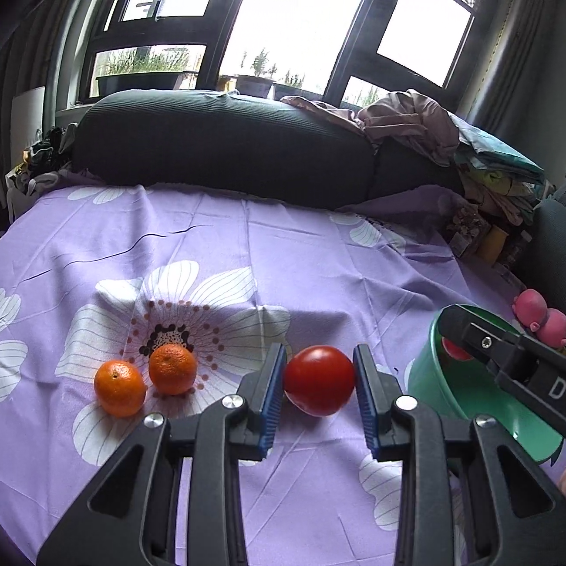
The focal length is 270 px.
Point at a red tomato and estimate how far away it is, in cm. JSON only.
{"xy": [319, 380], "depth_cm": 10.3}
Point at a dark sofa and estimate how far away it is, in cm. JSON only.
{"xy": [218, 139], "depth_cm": 45.9}
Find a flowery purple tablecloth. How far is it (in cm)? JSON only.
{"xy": [278, 243], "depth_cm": 40.0}
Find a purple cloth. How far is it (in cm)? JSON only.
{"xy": [322, 270], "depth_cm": 37.9}
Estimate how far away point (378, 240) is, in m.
0.482
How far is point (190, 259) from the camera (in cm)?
30.1
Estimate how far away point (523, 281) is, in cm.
63.8
